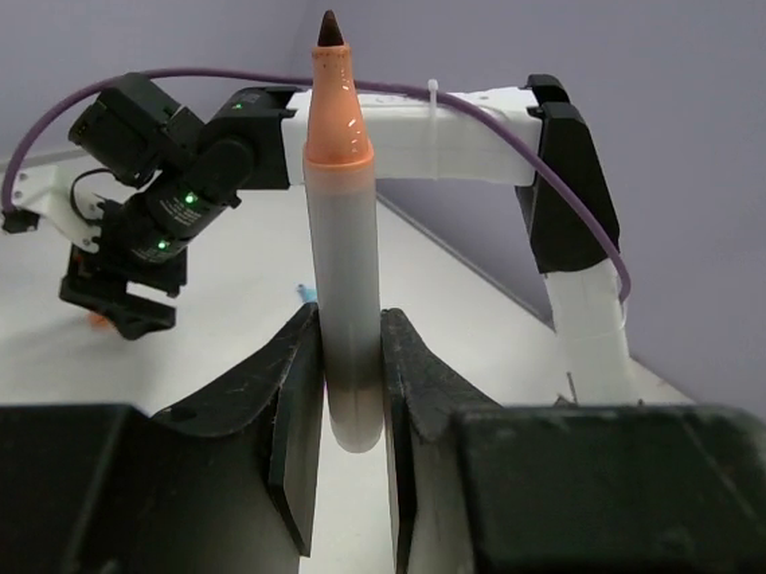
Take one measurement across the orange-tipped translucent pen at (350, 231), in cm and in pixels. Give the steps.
Actual span ≈ 1.3 cm
Opposite edges: (311, 233), (374, 230)
Apparent span = √((374 - 311)² + (233 - 230)²) = 63 px
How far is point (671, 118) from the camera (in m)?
0.688
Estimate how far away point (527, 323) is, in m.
0.809
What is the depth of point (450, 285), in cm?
81.0
